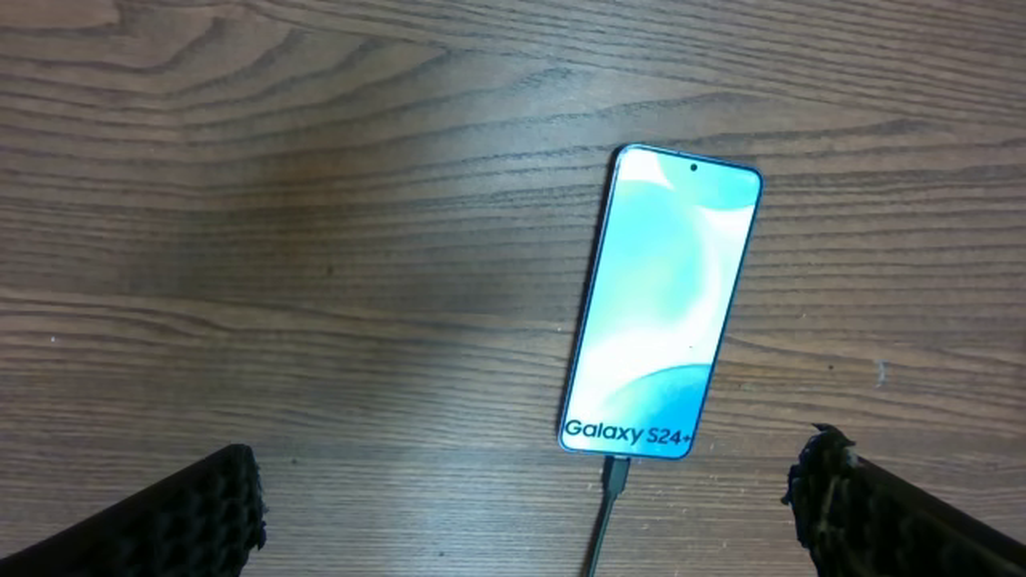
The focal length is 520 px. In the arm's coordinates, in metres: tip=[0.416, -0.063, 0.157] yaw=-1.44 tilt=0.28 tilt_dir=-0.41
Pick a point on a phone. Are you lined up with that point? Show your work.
Phone: at (682, 199)
Spot straight below the gripper: (464, 286)
Gap right in the picture ≈ 0.102 m
Gap up in the picture ≈ 0.043 m
Picture right, in the arm's axes = (cos(yaw), sin(yaw)) = (cos(-1.44), sin(-1.44)) = (0.130, -0.991)
Picture up, in the arm's axes = (-sin(yaw), cos(yaw)) = (0.991, 0.130)
Move = gap right × picture right + gap up × picture up = 0.102 × (0.130, -0.991) + 0.043 × (0.991, 0.130) = (0.056, -0.095) m
Target = tip + move = (0.416, -0.063) + (0.056, -0.095) = (0.472, -0.158) m
Distance to move = √(0.056² + (-0.095)²) = 0.110 m
Lined up (within 0.02 m)? 0.110 ≥ 0.02, so no
